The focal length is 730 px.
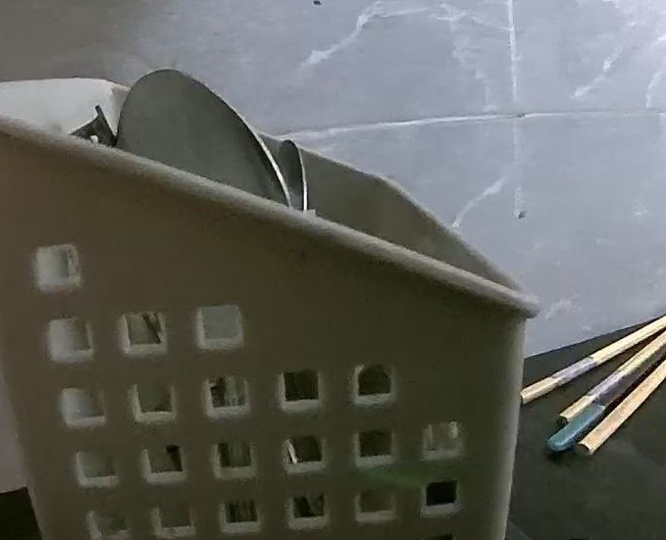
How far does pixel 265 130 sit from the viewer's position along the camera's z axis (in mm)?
323

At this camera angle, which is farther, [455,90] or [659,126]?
[659,126]

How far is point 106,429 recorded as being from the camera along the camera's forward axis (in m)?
0.083

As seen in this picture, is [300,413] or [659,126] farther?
[659,126]

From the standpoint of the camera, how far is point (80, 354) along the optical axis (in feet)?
0.262

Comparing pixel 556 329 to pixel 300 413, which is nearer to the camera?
pixel 300 413

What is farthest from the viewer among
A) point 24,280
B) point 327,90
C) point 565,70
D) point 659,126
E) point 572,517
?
point 659,126

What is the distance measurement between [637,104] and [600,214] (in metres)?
0.074

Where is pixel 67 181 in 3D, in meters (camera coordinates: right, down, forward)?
(-0.027, -0.009, 0.072)

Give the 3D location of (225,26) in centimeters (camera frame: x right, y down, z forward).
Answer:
(-4.5, -10.6, 30.4)

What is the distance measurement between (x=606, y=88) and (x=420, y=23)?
0.135m

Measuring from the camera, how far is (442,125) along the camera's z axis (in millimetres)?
363

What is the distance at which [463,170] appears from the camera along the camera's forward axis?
373mm

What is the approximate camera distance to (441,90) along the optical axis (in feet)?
1.174

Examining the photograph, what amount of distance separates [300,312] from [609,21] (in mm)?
390

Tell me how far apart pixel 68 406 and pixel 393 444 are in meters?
0.040

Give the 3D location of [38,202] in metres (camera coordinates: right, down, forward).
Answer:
(-0.031, -0.007, 0.072)

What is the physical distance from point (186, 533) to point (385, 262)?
4.3 centimetres

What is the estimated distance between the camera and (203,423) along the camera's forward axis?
8.4 cm

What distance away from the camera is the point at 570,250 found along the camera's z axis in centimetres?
41.8

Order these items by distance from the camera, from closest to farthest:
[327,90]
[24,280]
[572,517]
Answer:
[24,280] < [572,517] < [327,90]

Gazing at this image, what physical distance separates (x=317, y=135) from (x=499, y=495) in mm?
258

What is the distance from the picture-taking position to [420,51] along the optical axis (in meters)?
0.348
